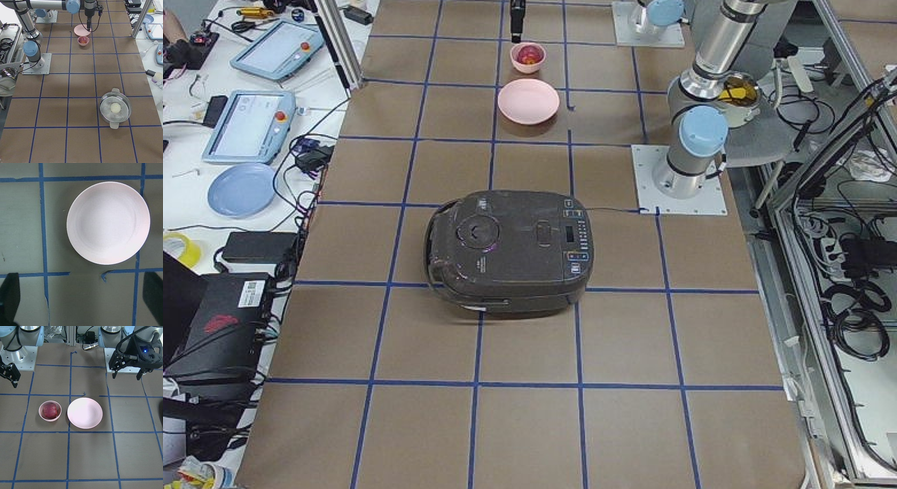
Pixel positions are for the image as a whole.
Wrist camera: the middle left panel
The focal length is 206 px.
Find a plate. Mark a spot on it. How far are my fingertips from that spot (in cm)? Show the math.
Where the fingertips would meet: pixel (81, 277), depth ≈ 15.9 cm
Plate: pixel (108, 223), depth ≈ 49.7 cm
Forward = object depth - fingertip depth = 49.7 - 15.9 = 33.8 cm
Right of the fingertips ≈ 9.2 cm
Down from the fingertips ≈ -4.8 cm
Straight-line distance = sqrt(forward^2 + right^2 + down^2) = sqrt(33.8^2 + 9.2^2 + (-4.8)^2) = 35.4 cm
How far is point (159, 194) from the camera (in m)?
0.494
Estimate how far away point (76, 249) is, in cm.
48.1
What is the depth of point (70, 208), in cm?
46.1
